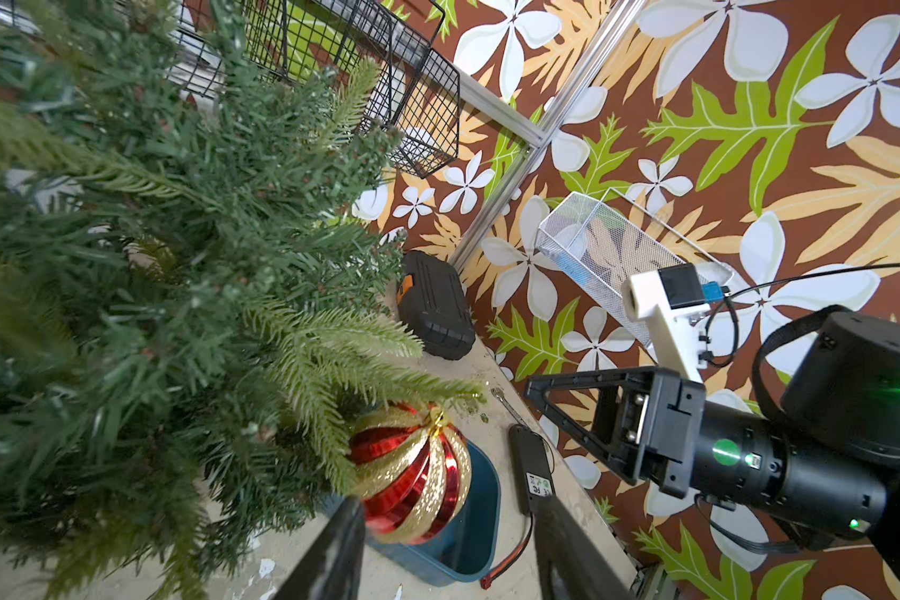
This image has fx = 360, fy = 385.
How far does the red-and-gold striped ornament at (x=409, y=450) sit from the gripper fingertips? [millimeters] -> 92 millimeters
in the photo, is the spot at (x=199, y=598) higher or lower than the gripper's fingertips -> lower
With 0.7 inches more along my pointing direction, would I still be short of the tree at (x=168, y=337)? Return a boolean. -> true
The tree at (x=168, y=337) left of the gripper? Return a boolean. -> true
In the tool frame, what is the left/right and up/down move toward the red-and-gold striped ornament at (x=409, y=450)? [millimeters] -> left: 22 millimeters, down: 53 millimeters
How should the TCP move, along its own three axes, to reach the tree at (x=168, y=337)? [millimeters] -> left: 92 millimeters, up: 30 millimeters, forward: 38 millimeters
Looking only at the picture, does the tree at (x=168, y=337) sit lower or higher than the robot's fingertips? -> higher
